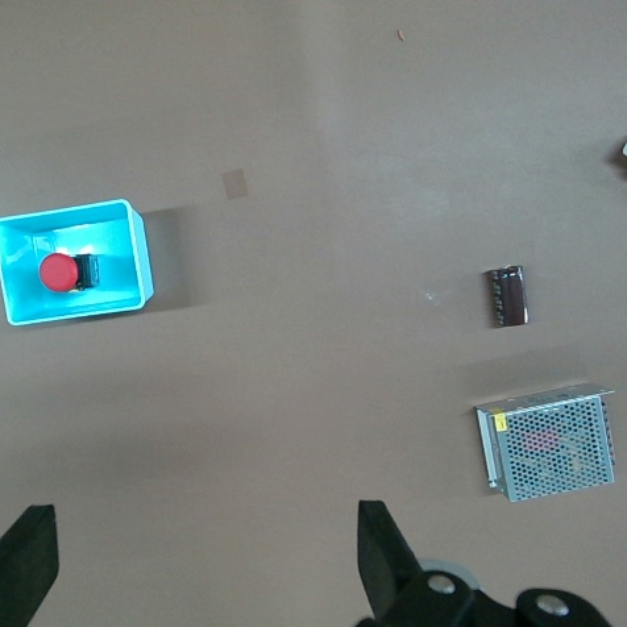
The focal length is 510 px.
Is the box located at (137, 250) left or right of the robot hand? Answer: left
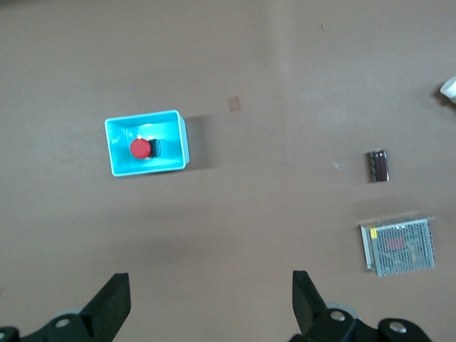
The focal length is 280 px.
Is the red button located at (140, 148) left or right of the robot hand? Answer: left
